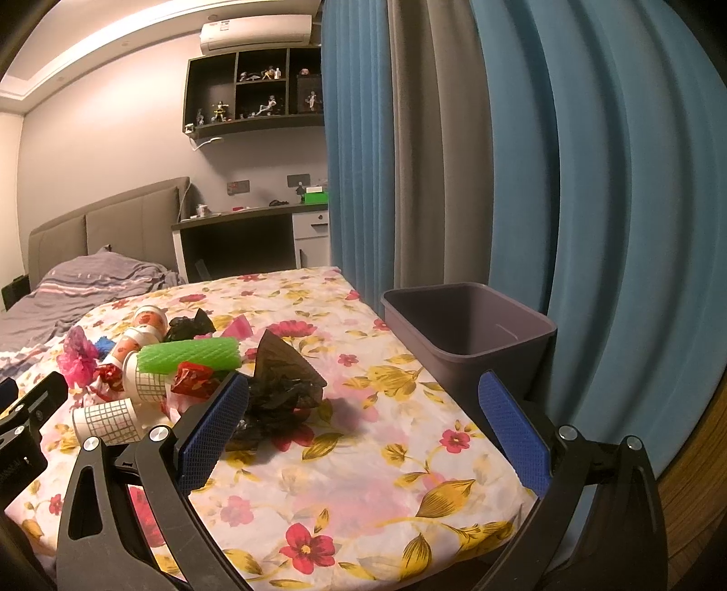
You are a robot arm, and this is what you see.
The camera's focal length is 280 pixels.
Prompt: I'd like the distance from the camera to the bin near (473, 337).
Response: 56 centimeters

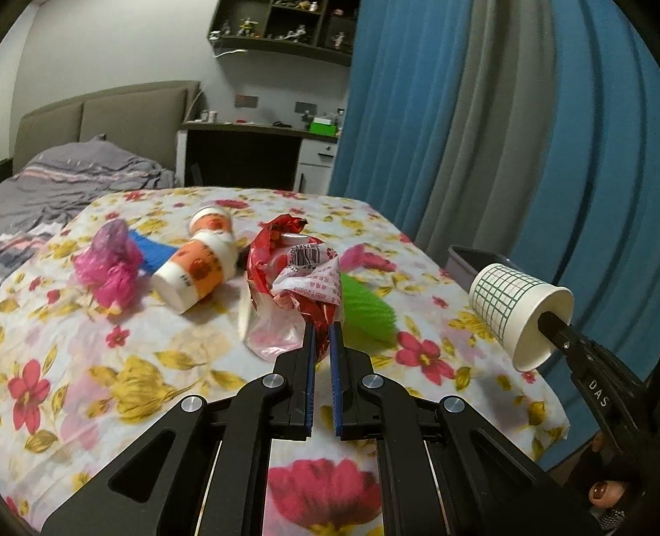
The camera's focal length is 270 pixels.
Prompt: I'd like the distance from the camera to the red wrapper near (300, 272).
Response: 14 centimeters

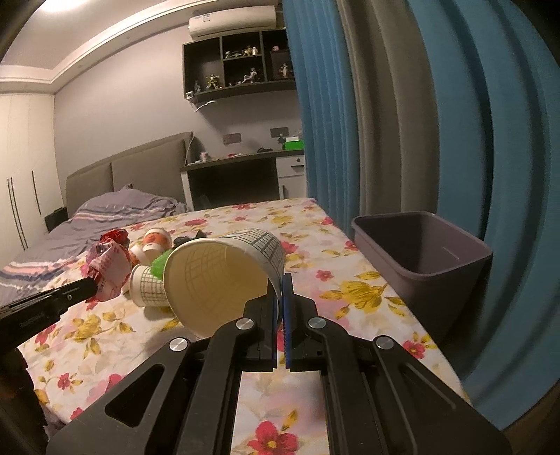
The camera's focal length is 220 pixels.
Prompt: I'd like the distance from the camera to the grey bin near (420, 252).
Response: 46 centimeters

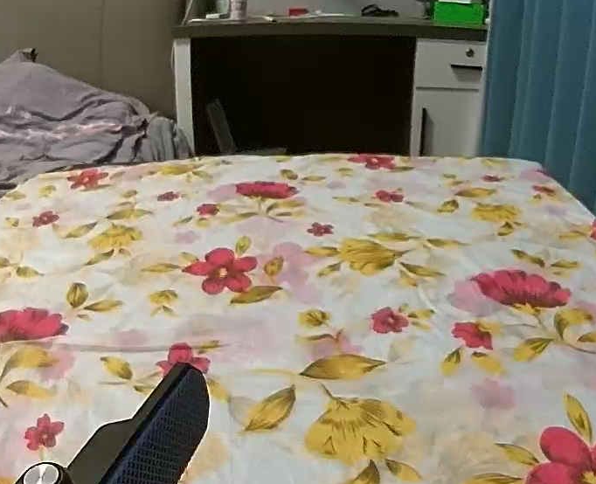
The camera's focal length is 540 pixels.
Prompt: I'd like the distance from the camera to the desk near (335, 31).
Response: 144 centimeters

